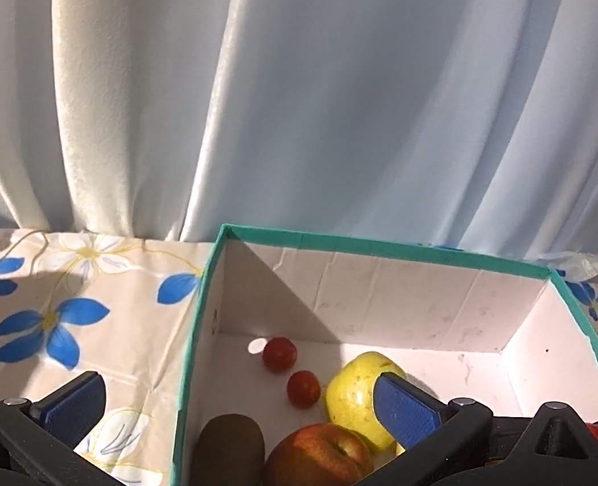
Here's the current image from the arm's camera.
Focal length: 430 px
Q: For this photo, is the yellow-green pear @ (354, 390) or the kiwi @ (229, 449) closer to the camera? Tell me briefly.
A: Going with the kiwi.
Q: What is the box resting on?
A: A floral-patterned cloth
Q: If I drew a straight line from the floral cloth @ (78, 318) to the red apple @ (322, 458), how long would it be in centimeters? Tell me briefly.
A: About 24.0 cm, straight-line.
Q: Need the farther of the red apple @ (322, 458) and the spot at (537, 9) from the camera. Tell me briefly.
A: The spot at (537, 9).
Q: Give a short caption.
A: Gripper above a box of fruit
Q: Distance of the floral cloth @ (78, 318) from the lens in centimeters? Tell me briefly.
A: Depth: 32.6 cm.
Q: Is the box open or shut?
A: Open at the top
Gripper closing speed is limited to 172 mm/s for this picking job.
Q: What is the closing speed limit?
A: The gripper's closing speed is limited to 172 mm/s.
